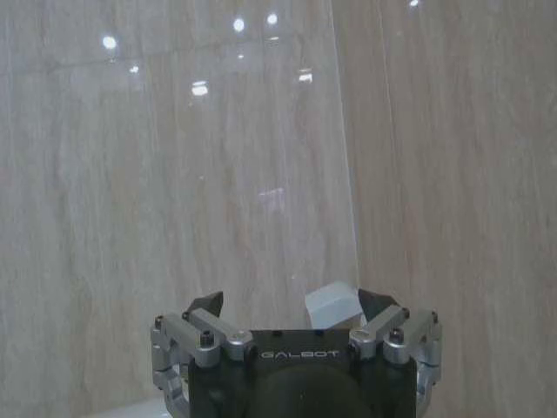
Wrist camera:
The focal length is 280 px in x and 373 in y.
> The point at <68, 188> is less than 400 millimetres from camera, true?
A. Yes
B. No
B
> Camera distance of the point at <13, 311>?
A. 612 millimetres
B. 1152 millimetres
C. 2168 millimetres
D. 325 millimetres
A
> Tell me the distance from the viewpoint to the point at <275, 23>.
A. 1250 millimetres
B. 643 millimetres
B
